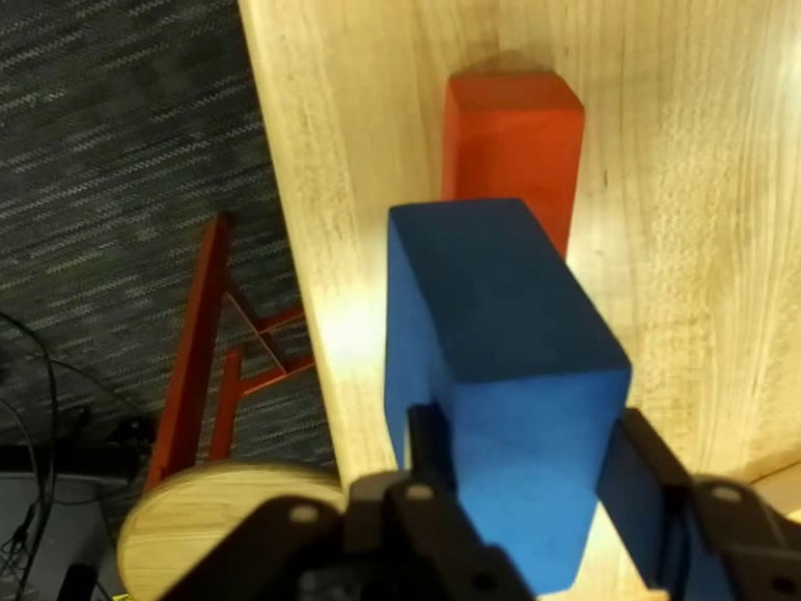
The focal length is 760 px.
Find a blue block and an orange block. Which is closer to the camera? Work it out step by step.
Blue block: at (503, 351), depth ~ 15.1 cm
Orange block: at (513, 133), depth ~ 21.7 cm
Comparison: 15.1 < 21.7
Closer: blue block
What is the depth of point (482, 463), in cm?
15.6
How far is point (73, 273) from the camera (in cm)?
137.3
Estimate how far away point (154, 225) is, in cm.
133.0
